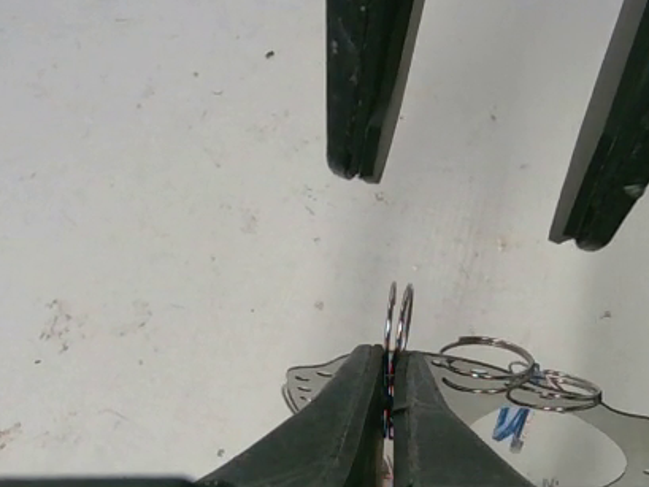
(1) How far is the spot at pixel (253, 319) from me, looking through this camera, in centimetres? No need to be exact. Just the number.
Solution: 40
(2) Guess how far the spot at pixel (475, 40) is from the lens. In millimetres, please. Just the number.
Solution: 471
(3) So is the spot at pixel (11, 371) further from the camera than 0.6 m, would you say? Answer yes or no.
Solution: No
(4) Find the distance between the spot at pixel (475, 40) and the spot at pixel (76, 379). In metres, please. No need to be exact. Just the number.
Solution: 0.33
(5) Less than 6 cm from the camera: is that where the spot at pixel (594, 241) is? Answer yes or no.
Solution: No
